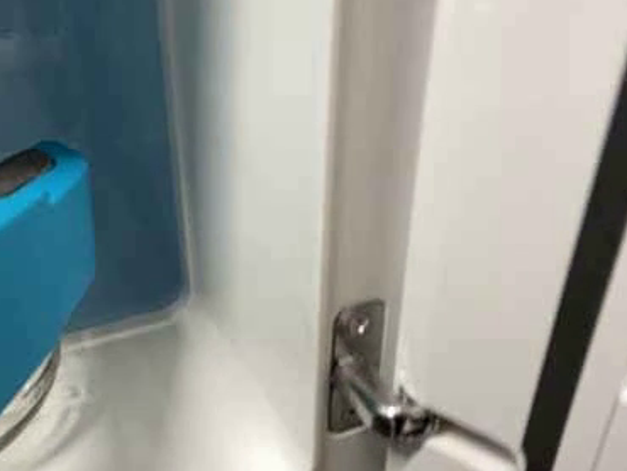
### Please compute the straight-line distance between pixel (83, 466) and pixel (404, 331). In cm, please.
About 8.9 cm.

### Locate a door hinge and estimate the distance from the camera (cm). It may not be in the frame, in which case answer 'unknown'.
(377, 387), 15.6 cm

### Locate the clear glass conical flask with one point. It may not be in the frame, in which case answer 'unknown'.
unknown

